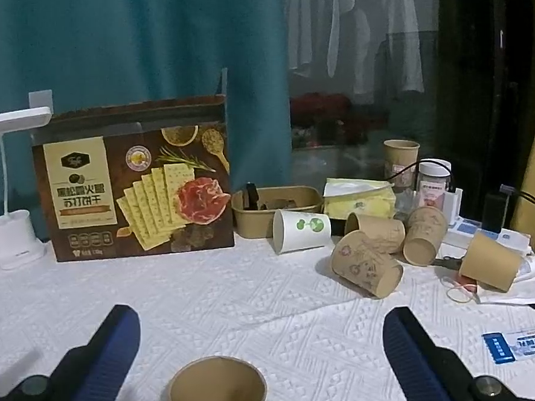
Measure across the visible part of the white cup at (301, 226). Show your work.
Actual span ≈ 6.1 cm
Edges: (301, 212), (301, 250)
Apparent span = 250 - 212 = 38 px
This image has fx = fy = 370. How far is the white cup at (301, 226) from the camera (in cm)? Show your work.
Distance = focal length × actual span / apparent span = 370 × 6.1 / 38 = 59.4 cm
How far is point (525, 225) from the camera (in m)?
0.846
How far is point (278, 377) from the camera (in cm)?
35.7
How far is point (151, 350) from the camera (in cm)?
39.9
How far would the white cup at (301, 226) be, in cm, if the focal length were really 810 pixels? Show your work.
Distance = focal length × actual span / apparent span = 810 × 6.1 / 38 = 130.0 cm
